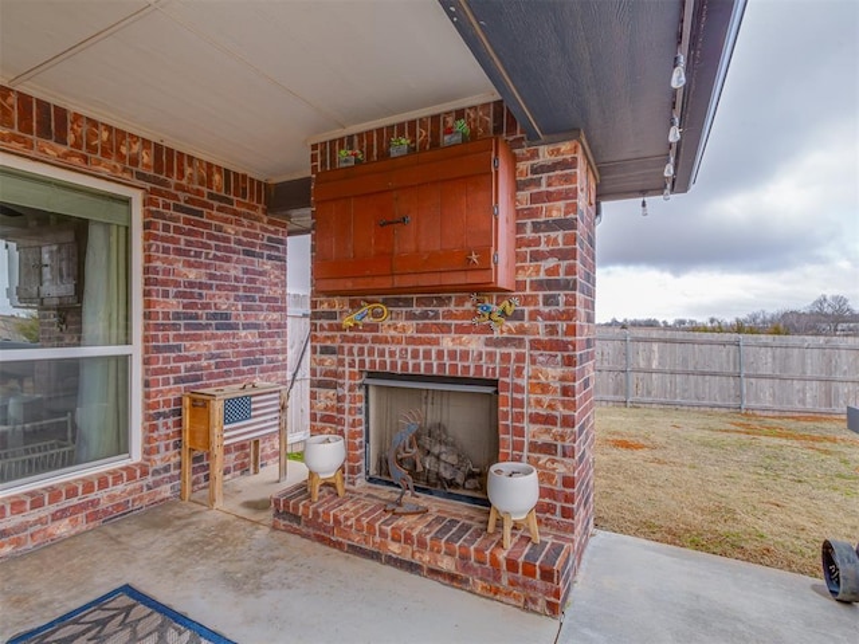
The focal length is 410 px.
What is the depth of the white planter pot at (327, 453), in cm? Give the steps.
Endpoints: (324, 434), (324, 478)
Physical span ~ 26.2 cm
Apparent span = 478 - 434 = 44 px
Distance = focal length * physical span / apparent span = 410 * 26.2 / 44 = 244.1 cm
